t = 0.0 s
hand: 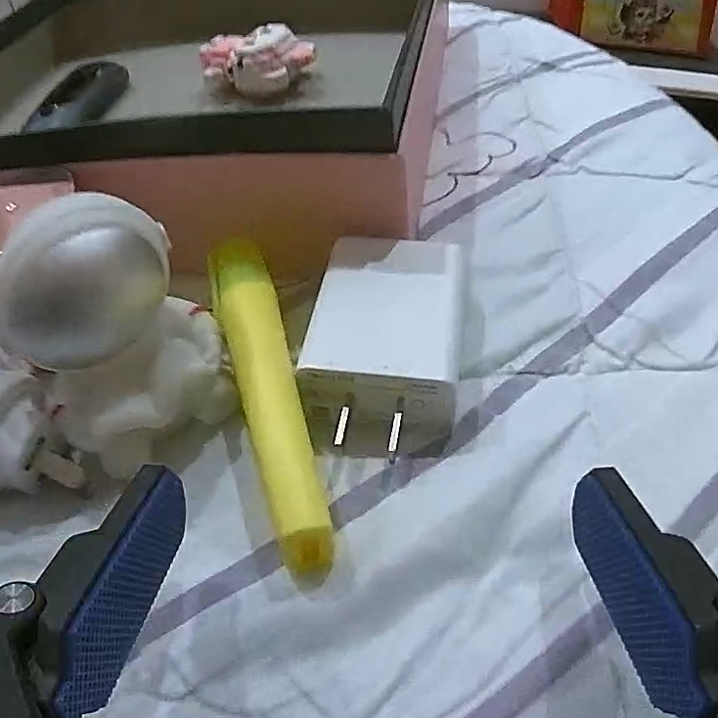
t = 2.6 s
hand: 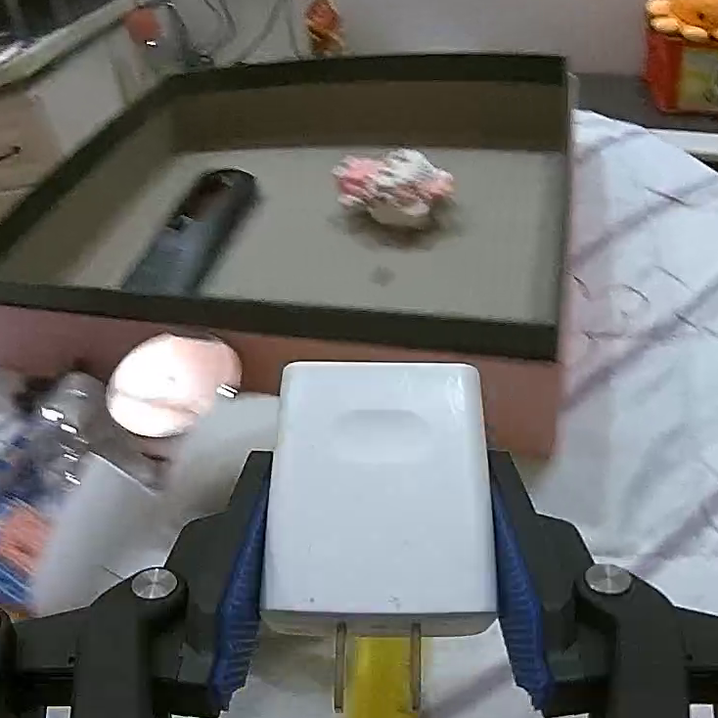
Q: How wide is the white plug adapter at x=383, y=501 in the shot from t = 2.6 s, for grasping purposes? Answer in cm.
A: 3.8 cm.
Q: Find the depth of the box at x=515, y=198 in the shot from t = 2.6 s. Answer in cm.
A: 30.8 cm.
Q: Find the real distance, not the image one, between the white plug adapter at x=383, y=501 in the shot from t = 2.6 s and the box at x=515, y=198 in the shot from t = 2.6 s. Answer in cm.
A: 24.1 cm.
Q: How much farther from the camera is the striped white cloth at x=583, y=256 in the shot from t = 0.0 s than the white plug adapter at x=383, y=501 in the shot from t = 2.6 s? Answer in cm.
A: 9.0 cm.
